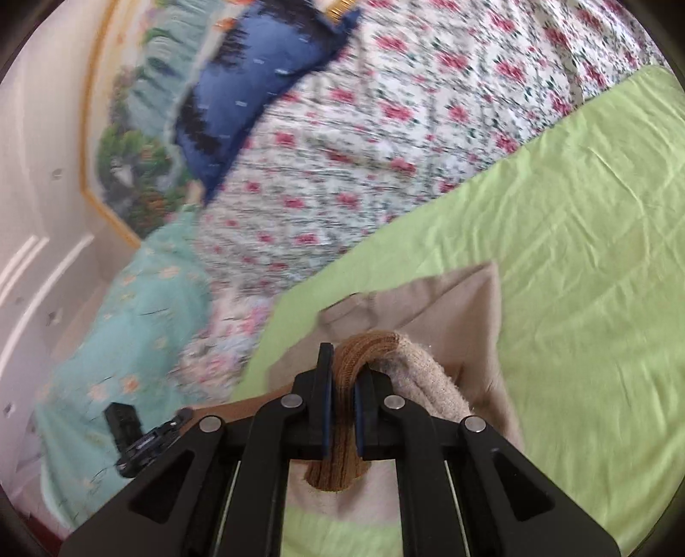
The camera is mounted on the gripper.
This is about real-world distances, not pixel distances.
Prompt: If I drew a straight line from the spot at pixel x=484, y=151 to the spot at pixel x=516, y=217, how long would it be? Tell me briefly.
Response: Best guess: 16.7 cm.

Prompt: Camera-to-spot at pixel x=484, y=151 range? Answer in a sentence.
Response: It's roughly 36.7 cm from the lens.

Prompt: Do you think the spot at pixel x=469, y=153 or the spot at pixel x=516, y=217 is closer to the camera? Tell me briefly.
Response: the spot at pixel x=516, y=217

Prompt: how far away is the spot at pixel x=432, y=184 from the spot at pixel x=503, y=269
Answer in a sentence.
Response: I'd say 24.4 cm.

